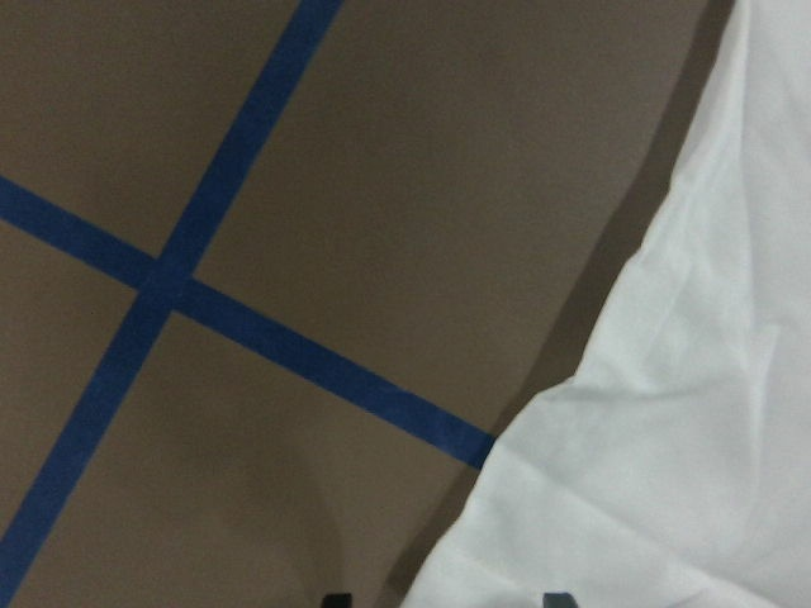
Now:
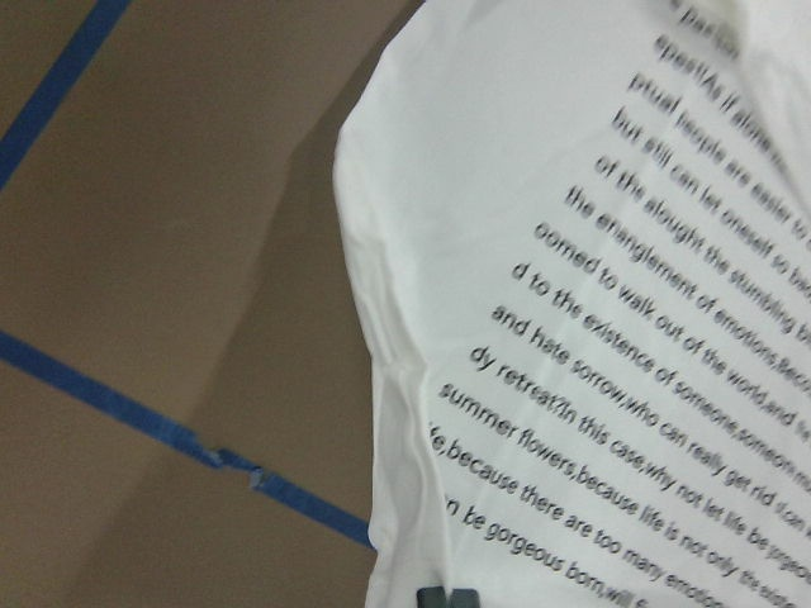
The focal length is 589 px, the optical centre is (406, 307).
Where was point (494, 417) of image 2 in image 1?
out of view
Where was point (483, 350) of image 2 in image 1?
out of view
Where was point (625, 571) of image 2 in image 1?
out of view
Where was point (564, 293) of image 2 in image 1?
out of view
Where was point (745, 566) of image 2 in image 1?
out of view
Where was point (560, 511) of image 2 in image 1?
out of view
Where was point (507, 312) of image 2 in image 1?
out of view
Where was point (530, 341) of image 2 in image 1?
out of view
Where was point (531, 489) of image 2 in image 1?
out of view
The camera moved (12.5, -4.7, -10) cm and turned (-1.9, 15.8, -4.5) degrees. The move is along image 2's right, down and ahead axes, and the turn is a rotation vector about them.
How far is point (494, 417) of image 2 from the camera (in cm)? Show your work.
Match in image 1: out of view, so can't triangulate
Estimated depth ≈ 24.4 cm
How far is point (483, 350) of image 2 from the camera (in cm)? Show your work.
Match in image 1: out of view, so can't triangulate
Estimated depth ≈ 24.3 cm
